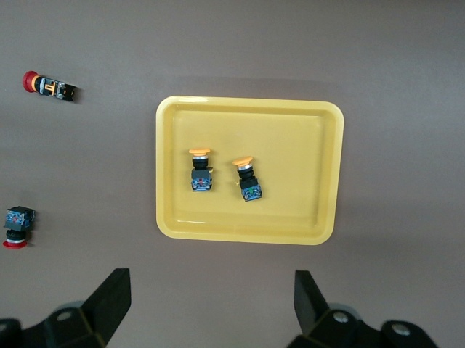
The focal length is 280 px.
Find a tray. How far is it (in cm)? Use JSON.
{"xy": [305, 145], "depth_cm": 52.6}
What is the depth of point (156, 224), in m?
0.56
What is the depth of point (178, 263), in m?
0.57
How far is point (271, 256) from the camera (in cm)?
56.5
